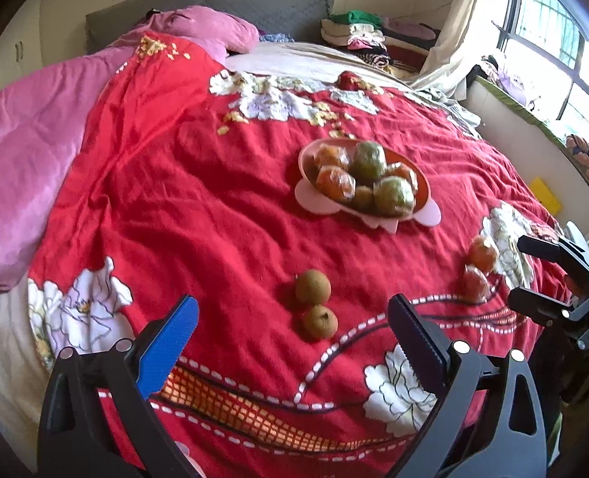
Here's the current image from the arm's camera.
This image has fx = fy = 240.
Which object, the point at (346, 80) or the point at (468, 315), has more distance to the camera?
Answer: the point at (346, 80)
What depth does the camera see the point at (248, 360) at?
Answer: 12.9 centimeters
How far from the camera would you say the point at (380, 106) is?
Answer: 42.8 centimeters
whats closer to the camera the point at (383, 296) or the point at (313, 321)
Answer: the point at (313, 321)
